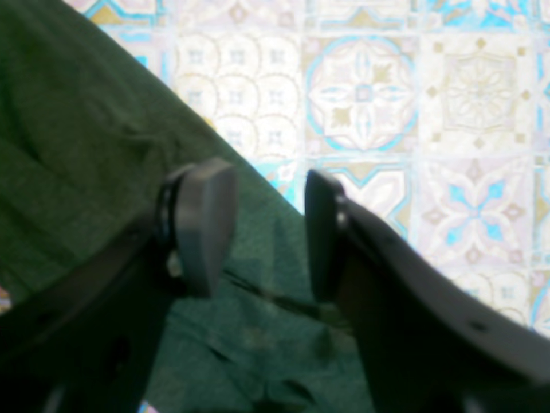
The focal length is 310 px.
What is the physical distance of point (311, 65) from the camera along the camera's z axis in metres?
0.226

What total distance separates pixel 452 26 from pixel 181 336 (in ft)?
0.974

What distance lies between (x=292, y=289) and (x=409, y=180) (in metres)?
0.118

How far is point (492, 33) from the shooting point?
247 millimetres

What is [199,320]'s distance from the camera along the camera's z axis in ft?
0.681

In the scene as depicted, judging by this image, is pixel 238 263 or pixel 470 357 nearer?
pixel 470 357

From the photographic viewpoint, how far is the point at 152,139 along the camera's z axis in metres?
0.187

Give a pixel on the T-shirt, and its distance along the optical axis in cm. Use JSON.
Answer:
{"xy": [35, 126], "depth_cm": 19.3}

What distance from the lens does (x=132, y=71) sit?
204 millimetres

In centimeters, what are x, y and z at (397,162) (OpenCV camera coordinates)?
(8.9, -3.2, 23.6)

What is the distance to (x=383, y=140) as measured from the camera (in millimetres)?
234

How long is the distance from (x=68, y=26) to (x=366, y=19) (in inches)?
8.04

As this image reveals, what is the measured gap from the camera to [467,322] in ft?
0.185

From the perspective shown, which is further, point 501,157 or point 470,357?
point 501,157

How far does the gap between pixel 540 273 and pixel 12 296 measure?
381 millimetres

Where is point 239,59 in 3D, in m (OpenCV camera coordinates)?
(-0.025, -0.102, 0.218)

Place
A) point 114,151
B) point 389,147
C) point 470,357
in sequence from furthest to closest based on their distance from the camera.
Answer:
point 389,147, point 114,151, point 470,357

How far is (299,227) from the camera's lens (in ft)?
0.728
